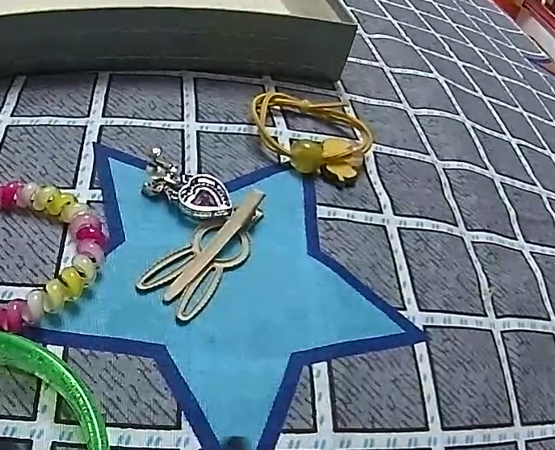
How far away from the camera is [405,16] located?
1.236 ft

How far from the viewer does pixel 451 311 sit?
0.177 metres

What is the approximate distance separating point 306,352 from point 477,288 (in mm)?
85

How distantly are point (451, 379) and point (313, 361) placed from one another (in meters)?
0.052

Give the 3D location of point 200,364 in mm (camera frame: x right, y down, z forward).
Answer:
(-21, 39, 136)

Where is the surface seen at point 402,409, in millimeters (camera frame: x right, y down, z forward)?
(42, 54, 145)

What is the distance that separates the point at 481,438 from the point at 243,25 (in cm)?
19.3

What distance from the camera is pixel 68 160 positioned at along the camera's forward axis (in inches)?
6.93

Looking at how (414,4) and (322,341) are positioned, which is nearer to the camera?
(322,341)

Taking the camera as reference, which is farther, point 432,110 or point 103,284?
point 432,110

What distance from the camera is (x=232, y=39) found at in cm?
22.5

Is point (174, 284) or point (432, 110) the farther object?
point (432, 110)

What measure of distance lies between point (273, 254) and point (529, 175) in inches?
7.23

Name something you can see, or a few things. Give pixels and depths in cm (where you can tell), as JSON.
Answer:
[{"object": "yellow hair tie", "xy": [316, 132]}, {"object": "rabbit clip", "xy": [203, 257], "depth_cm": 15.8}, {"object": "cloth", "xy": [494, 261], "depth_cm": 20.3}]

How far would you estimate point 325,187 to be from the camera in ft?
0.655

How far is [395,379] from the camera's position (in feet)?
0.496

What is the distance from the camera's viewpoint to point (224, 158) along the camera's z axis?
19.5cm

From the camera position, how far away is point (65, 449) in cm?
10.8
